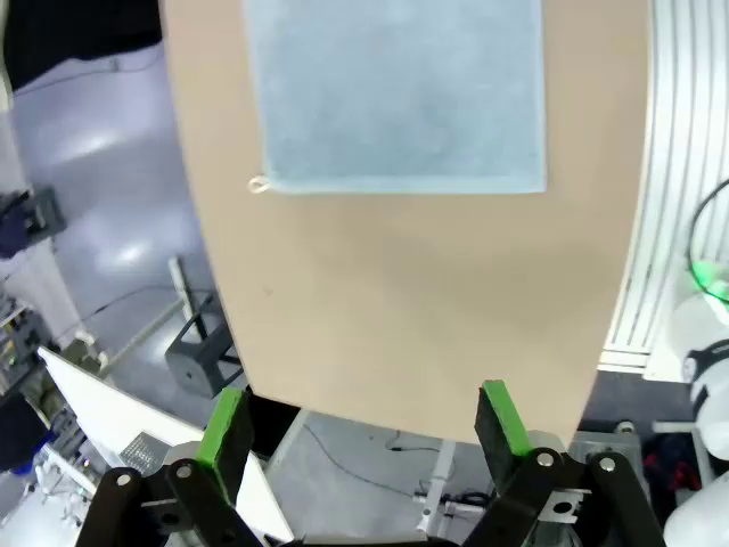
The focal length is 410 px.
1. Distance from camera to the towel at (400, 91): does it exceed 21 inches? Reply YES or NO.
NO
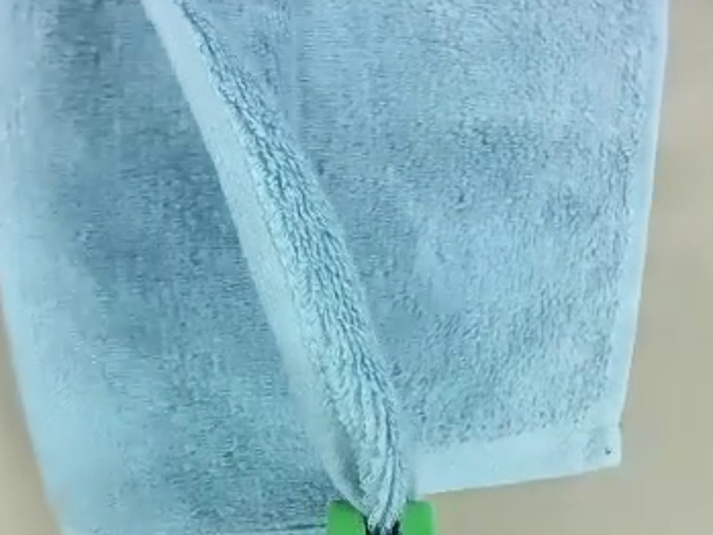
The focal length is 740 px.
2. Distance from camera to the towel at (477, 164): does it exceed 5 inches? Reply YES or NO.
YES
